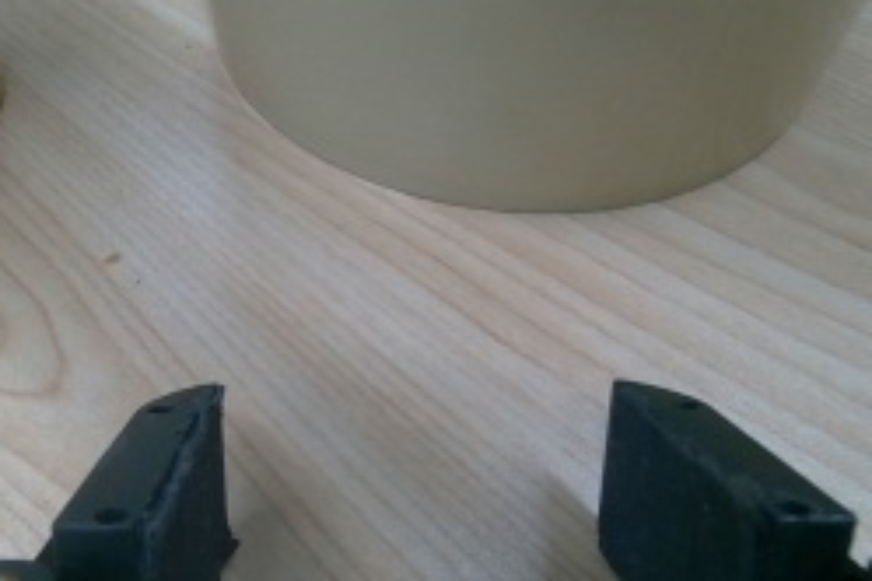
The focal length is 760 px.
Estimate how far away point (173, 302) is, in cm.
12.9
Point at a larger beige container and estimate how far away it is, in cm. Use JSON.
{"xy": [499, 85], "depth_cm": 11.9}
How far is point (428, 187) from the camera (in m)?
0.139
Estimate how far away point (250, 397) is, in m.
0.120
